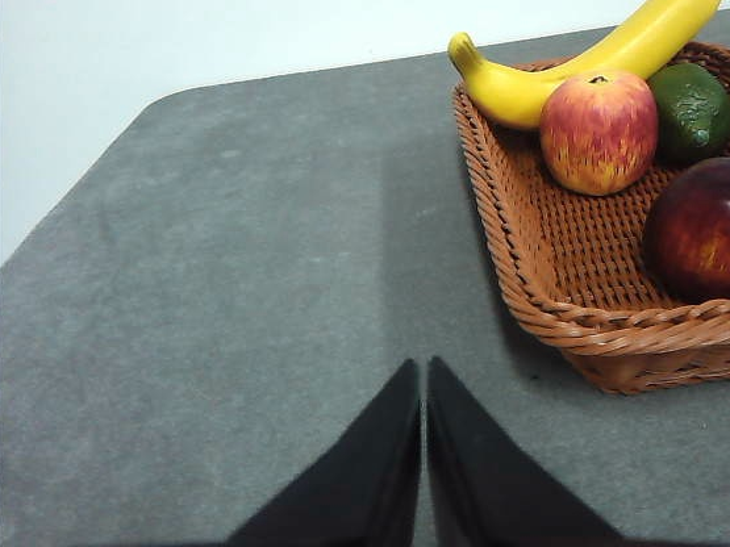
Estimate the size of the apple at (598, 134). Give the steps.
True size: about 7.4 cm
Opposite edges: (598, 71), (598, 195)
Size in the image = 195 - 71 = 124 px
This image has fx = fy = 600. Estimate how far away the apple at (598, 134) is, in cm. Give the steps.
Depth = focal length * true size / size in the image = 600 * 7.4 / 124 = 35.8 cm
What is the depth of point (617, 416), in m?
0.25
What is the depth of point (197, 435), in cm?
27.1
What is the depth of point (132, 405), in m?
0.29
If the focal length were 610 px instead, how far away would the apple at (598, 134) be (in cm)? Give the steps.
Depth = focal length * true size / size in the image = 610 * 7.4 / 124 = 36.4 cm
